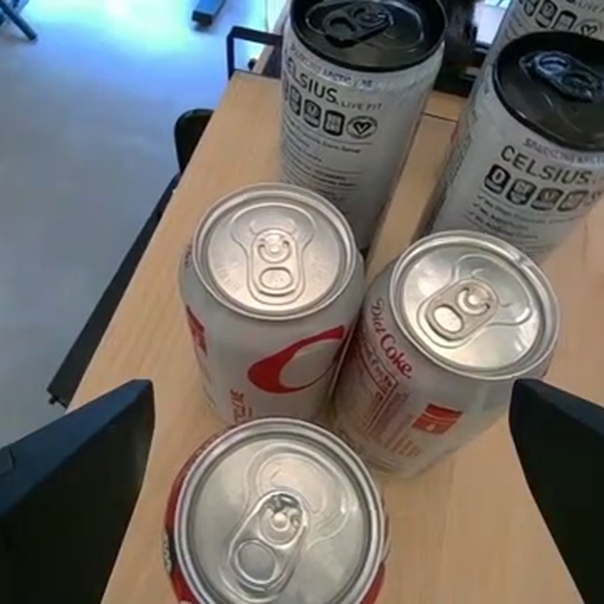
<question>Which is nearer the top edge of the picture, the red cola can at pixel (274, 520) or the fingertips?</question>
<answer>The fingertips are nearer the top of the picture than the red cola can at pixel (274, 520).</answer>
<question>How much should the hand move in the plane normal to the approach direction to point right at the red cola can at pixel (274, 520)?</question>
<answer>It's 1 centimetre left and 4 centimetres down.</answer>
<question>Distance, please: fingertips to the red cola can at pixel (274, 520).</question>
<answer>Looks like 4 centimetres.</answer>
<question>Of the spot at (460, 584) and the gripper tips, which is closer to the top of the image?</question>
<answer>The gripper tips are closer to the top edge than the spot at (460, 584).</answer>
